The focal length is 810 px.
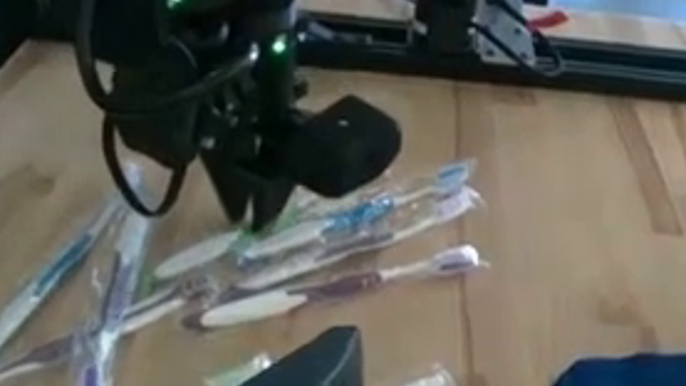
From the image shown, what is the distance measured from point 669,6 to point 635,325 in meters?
2.853

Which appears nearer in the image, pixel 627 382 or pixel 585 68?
pixel 627 382

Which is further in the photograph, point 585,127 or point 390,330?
point 585,127

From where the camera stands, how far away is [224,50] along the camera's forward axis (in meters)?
0.425

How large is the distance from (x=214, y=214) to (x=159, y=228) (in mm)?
36

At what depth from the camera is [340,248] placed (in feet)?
1.737

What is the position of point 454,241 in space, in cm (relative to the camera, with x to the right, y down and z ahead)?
(7.7, 3.3, 54.4)

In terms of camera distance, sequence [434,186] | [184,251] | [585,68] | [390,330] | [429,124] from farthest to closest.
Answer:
1. [585,68]
2. [429,124]
3. [434,186]
4. [184,251]
5. [390,330]

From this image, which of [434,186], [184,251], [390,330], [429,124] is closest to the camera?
[390,330]

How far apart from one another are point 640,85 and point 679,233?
0.678 ft

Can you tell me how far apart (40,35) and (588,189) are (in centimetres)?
48.4

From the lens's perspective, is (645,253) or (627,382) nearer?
(627,382)

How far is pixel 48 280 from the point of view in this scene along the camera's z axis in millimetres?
500

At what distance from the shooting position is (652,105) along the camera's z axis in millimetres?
710

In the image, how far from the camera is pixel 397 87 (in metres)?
0.714

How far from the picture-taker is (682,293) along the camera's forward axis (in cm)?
50.7

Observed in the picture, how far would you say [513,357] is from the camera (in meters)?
0.459

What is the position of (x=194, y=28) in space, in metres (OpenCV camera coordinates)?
(-0.069, -0.079, 0.410)

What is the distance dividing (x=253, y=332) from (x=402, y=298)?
0.302 feet

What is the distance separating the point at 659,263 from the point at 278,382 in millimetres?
499

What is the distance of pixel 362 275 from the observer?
510 millimetres

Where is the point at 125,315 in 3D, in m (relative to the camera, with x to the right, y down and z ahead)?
(-0.120, 0.070, 0.479)

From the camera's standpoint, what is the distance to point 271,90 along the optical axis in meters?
0.463
